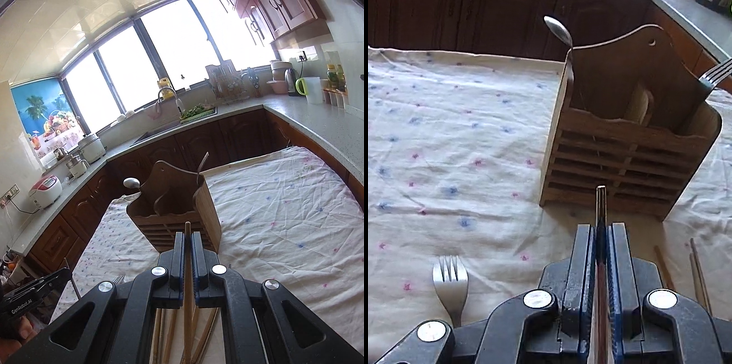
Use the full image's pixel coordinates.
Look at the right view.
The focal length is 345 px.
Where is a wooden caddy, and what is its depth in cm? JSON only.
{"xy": [630, 142], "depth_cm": 30.3}
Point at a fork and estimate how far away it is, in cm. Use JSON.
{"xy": [717, 78], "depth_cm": 32.4}
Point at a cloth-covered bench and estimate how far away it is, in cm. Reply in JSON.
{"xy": [390, 142], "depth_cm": 33.9}
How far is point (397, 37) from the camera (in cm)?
113.7
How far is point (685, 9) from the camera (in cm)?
116.1
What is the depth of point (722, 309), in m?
0.298
